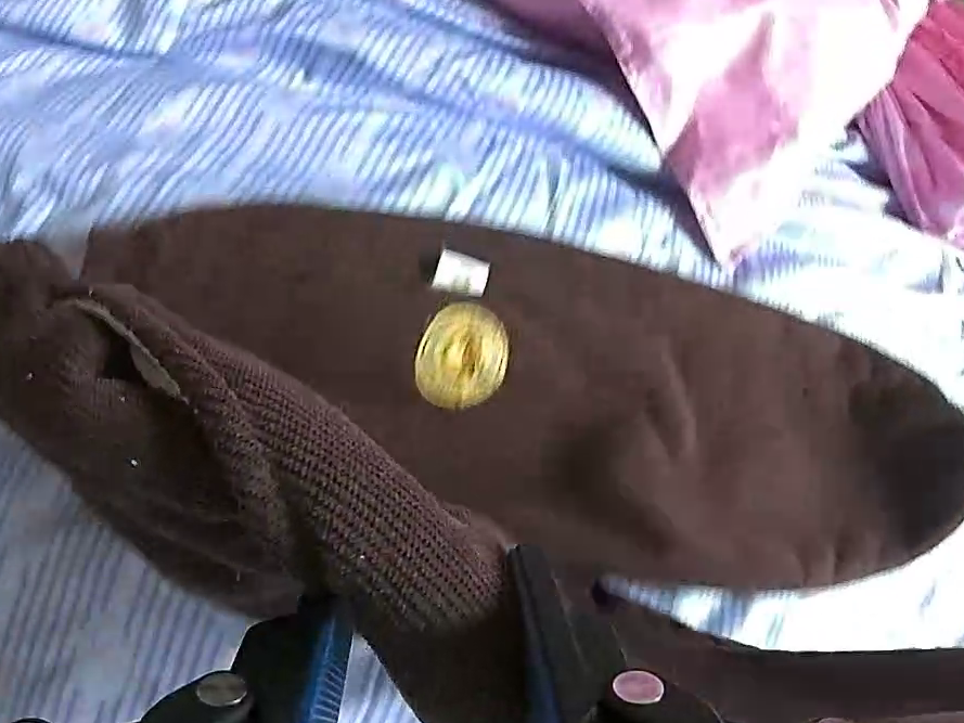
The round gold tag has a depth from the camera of 301 mm.
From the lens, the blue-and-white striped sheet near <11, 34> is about 318 mm away.
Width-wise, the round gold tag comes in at 44 mm.
